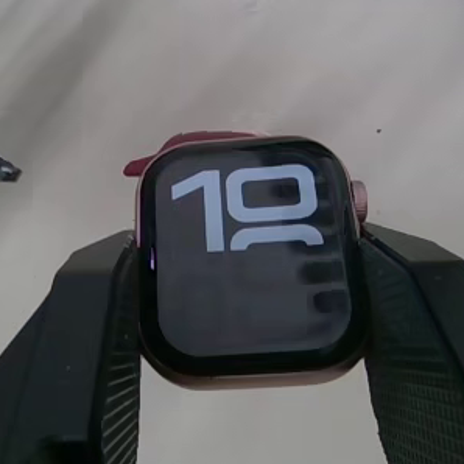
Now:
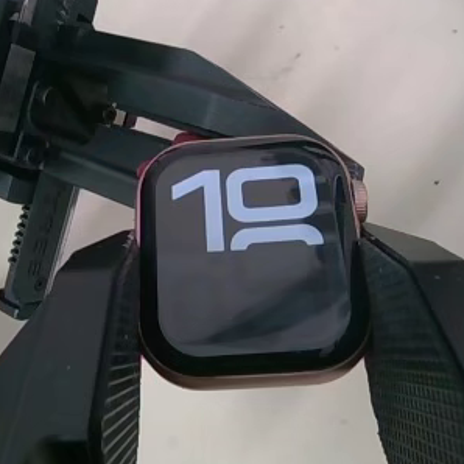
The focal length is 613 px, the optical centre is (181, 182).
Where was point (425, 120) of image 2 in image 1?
[376, 65]
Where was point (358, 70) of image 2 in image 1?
[320, 11]
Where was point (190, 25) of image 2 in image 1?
out of view
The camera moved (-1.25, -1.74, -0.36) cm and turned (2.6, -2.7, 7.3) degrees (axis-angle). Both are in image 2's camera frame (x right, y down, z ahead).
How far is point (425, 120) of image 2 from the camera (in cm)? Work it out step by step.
Same point in image 1: (376, 65)
Lens distortion: small
With the camera's turn undone = (376, 65) rotated by (-2.6, 2.7, -7.3) degrees = (391, 66)
Parallax in y = 66 - 120 = -54 px
Pixels from centre = 66 - 182 = -116 px
Depth = (focal length * move down - pixels from centre * move ahead) / parallax = (613 * (-1.74) - (-116) * (-0.36)) / (-54) = (-1066.62 - 41.76) / (-54) = -1108.38 / (-54) = 20.5 cm
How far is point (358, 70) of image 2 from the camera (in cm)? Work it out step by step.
Same point in image 1: (320, 11)
Lens distortion: small
With the camera's turn undone = (320, 11) rotated by (-2.6, 2.7, -7.3) degrees = (328, 21)
Parallax in y = 21 - 70 = -49 px
Pixels from centre = 21 - 182 = -161 px
Depth = (focal length * move down - pixels from centre * move ahead) / parallax = (613 * (-1.74) - (-161) * (-0.36)) / (-49) = (-1066.62 - 57.96) / (-49) = -1124.58 / (-49) = 23.0 cm
